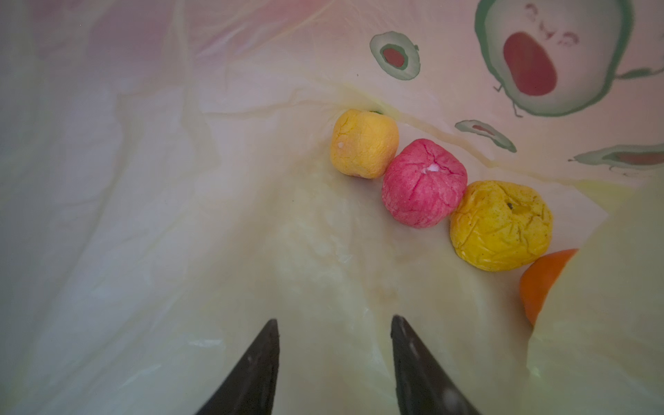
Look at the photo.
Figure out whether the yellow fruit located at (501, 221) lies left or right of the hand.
Right
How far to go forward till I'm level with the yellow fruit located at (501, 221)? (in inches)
3 in
